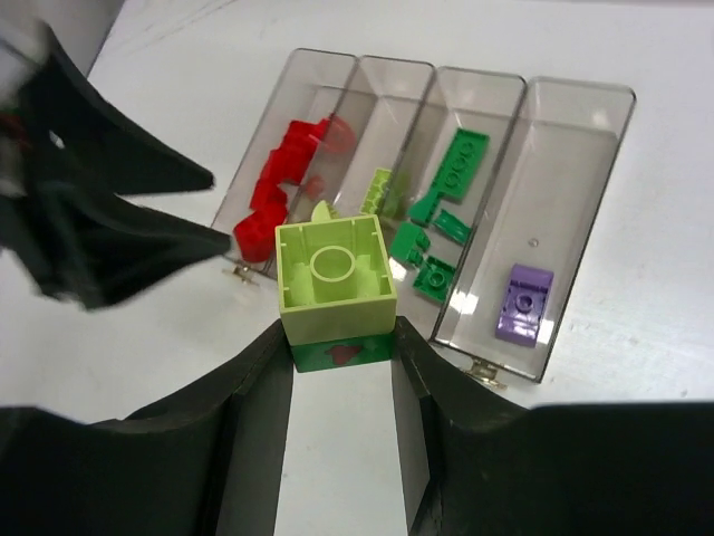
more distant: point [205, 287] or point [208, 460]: point [205, 287]
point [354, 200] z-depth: 44 cm
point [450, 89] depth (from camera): 40 cm
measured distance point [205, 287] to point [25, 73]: 32 cm
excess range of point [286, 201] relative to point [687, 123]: 11 cm
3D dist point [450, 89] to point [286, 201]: 20 cm
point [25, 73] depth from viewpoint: 19 cm
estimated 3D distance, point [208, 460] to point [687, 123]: 43 cm
